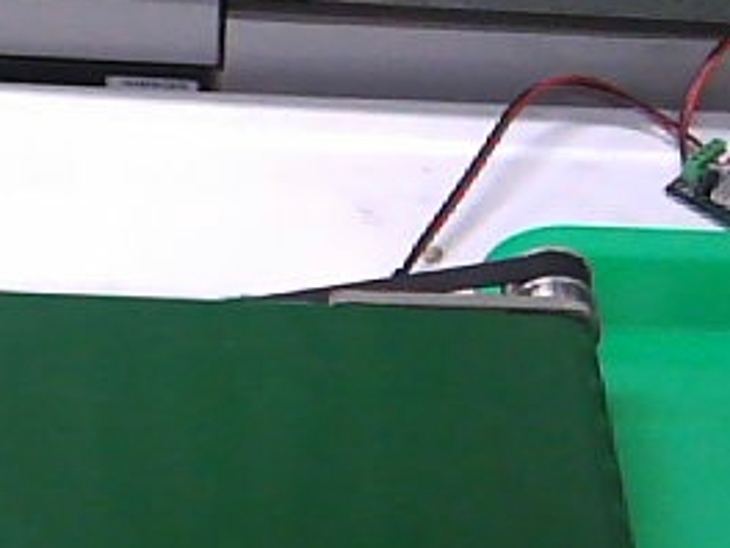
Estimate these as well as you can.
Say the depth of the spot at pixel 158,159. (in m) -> 0.537 meters
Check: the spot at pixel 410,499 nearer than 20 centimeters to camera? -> no
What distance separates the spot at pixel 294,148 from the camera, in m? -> 0.549 meters
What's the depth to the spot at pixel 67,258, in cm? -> 49.2 centimeters
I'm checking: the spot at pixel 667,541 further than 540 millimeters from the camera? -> no
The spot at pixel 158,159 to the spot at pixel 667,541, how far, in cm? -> 24.3 centimeters
